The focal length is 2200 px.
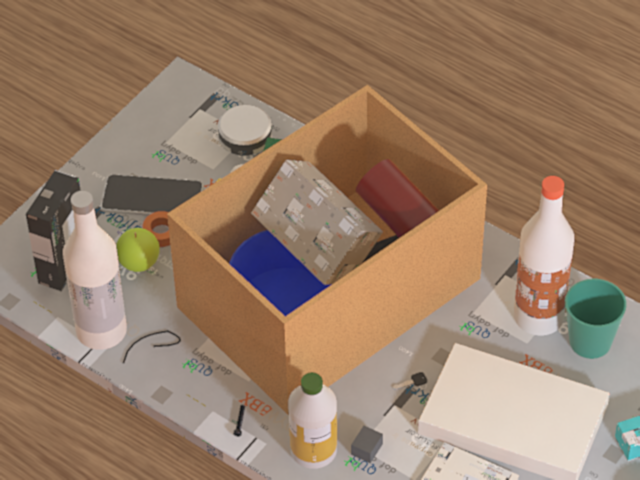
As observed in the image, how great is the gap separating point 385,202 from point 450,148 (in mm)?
1417

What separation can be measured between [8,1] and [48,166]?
0.498 m

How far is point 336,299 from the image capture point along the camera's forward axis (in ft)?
10.059

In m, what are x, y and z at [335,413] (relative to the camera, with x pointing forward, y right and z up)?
(3.056, 0.022, -0.241)

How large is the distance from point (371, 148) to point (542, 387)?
47.3cm

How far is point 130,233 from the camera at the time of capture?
3319 millimetres

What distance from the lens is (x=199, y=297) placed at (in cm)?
320.9

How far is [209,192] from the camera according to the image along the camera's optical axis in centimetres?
315.9

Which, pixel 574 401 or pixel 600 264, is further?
pixel 600 264

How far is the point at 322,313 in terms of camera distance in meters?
3.063

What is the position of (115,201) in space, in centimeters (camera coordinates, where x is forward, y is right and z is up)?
(342.7, -31.8, 6.0)

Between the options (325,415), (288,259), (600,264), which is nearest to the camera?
(325,415)

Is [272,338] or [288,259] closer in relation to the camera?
[272,338]

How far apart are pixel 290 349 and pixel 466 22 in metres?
1.873

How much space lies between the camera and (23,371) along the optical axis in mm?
4218

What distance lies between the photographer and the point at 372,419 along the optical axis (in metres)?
3.173

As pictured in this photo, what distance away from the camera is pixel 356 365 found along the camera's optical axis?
10.595 ft
